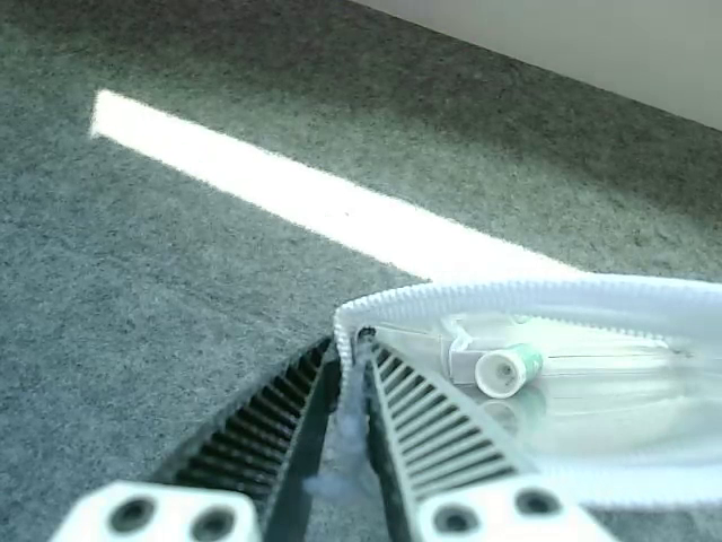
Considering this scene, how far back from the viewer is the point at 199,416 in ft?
0.84

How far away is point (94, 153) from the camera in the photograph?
314 mm

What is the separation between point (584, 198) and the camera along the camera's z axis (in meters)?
0.34

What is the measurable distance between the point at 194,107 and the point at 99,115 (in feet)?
0.19

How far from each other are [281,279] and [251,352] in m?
0.05

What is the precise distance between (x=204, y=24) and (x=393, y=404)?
1.179ft

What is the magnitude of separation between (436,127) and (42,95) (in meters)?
0.26

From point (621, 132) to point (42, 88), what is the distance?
1.298 feet

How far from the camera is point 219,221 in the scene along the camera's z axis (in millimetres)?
304

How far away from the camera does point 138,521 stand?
73mm

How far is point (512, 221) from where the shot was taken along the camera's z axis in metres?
0.33

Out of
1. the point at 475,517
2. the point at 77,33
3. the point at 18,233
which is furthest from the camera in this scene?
the point at 77,33

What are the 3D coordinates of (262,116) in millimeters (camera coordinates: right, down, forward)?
(-70, -113, 342)

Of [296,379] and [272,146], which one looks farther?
[272,146]

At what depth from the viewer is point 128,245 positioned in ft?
0.95

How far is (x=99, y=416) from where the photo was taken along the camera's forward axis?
250 millimetres

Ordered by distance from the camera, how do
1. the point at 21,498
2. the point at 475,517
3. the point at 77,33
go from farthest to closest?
1. the point at 77,33
2. the point at 21,498
3. the point at 475,517

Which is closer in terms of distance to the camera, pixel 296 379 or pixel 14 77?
pixel 296 379

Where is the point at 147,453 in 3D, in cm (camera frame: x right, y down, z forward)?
(-10.5, 8.0, 24.6)

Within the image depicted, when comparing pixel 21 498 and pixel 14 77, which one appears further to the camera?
pixel 14 77

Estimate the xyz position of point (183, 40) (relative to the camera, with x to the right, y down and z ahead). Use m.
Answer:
(-0.129, -0.173, 0.360)

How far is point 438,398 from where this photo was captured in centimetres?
10.4

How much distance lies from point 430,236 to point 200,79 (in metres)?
0.19
